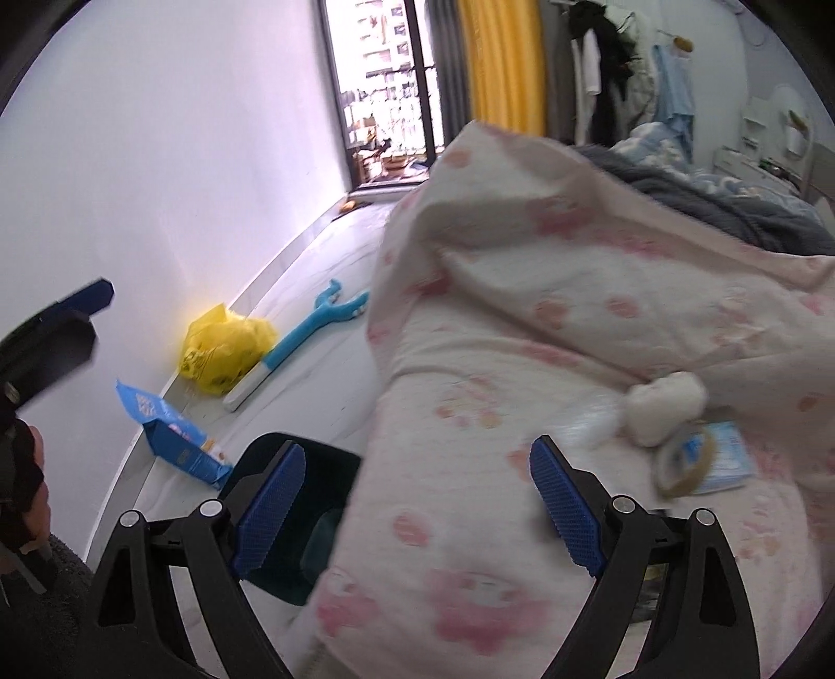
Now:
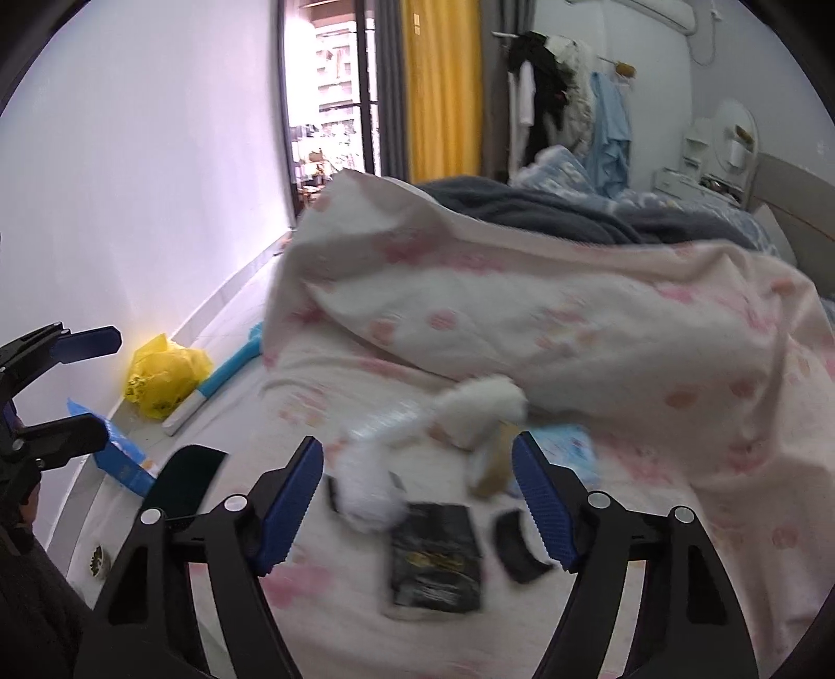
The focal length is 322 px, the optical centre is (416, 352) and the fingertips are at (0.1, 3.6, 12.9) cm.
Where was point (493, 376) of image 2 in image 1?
[681, 373]
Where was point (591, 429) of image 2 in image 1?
[740, 426]
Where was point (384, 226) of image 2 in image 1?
[542, 192]
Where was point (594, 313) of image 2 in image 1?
[756, 315]
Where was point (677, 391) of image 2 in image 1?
[807, 397]
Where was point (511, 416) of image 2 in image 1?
[695, 415]
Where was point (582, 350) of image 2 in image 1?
[750, 352]
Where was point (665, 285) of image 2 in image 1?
[800, 293]
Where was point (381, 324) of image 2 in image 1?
[551, 305]
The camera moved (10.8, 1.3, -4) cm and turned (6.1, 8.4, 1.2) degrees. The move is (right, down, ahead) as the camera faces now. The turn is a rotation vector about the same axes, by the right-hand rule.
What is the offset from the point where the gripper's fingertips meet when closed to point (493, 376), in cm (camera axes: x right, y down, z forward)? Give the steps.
Same point in image 1: (681, 373)
Lens distortion: too large to triangulate
Estimated depth ≈ 25.9 cm
Right of the camera = (x − centre x) × depth / focal length = (493 − 416) × 25.9 / 322 = 6.2 cm
Down from the camera = (y − centre y) × depth / focal length = (376 − 352) × 25.9 / 322 = 1.9 cm
Offset = (right, down, depth) − fingertips = (6.2, 1.9, 25.9) − (0.1, 3.6, 12.9) = (6.1, -1.7, 13.0) cm
Between the fingers? no
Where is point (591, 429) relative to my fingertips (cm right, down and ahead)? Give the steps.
Same point in image 1: (740, 426)
Lens distortion: too large to triangulate
Estimated depth ≈ 24.1 cm
Right of the camera ≈ 15.0 cm
Down from the camera ≈ 6.6 cm
Offset = (right, down, depth) − fingertips = (15.0, 6.6, 24.1) − (0.1, 3.6, 12.9) = (14.9, 3.0, 11.2) cm
Between the fingers? no
